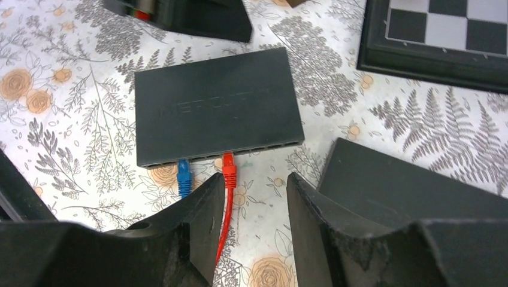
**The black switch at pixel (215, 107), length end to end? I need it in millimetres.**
157mm

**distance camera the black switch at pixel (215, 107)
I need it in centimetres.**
25.0cm

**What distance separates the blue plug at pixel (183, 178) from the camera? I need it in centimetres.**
24.3cm

